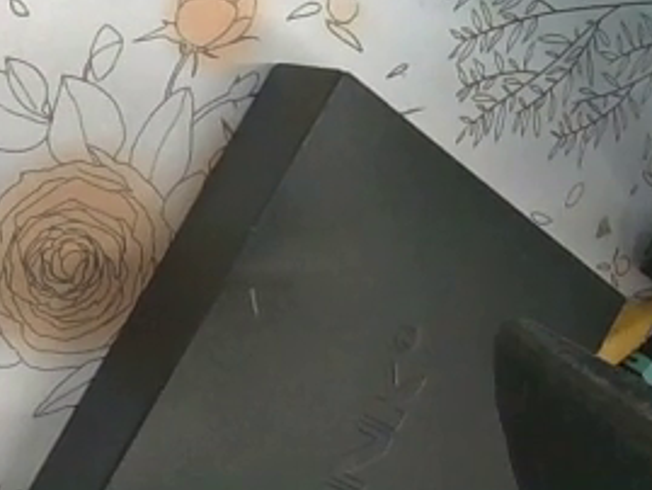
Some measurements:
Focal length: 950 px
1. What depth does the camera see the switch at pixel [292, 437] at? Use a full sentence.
From the lens, the switch at pixel [292, 437] is about 18.5 centimeters away.
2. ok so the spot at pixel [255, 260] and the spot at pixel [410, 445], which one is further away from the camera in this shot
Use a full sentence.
Of the pair the spot at pixel [255, 260] and the spot at pixel [410, 445], the one farther out is the spot at pixel [410, 445].
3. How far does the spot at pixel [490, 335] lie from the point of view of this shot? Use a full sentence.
From where the picture was taken, the spot at pixel [490, 335] is about 20.9 centimeters away.
